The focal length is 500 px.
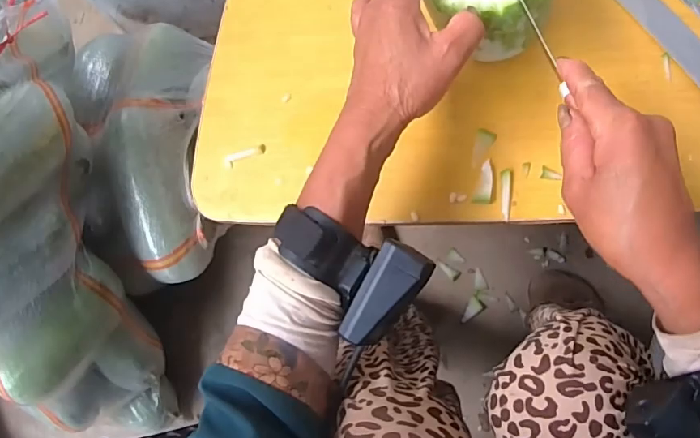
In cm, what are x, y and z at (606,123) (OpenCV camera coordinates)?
(12.8, -4.7, 22.3)

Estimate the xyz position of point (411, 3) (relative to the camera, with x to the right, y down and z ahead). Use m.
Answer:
(0.035, -0.137, 0.295)

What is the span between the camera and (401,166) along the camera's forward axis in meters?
0.426

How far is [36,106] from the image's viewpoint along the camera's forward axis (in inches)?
16.85

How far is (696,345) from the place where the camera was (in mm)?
208

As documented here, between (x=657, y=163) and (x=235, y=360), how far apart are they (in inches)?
10.15

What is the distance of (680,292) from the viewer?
0.208 metres

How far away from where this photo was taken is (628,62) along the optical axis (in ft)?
1.294

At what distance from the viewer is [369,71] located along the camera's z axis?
30.6 cm

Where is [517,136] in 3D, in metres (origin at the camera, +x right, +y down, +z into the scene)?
(0.143, -0.070, 0.405)

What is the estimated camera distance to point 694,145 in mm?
360

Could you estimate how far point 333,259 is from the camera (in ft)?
1.002

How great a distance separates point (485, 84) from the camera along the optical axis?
16.56 inches
